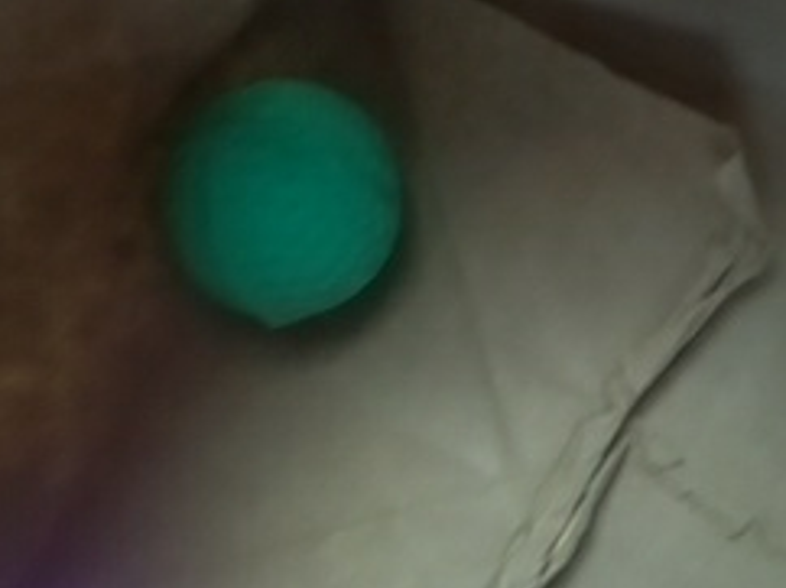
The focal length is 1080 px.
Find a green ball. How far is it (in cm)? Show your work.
Pixel: (287, 173)
Edge pixels: (240, 93), (327, 310)
Span in pixels = √((327 − 240)² + (310 − 93)²) = 234 px
Real span ≈ 4.3 cm
Depth = focal length × real span / span in pixels = 1080 × 4.3 / 234 = 19.8 cm
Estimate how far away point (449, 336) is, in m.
0.215
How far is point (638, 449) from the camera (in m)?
0.204
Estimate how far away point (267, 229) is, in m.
0.192
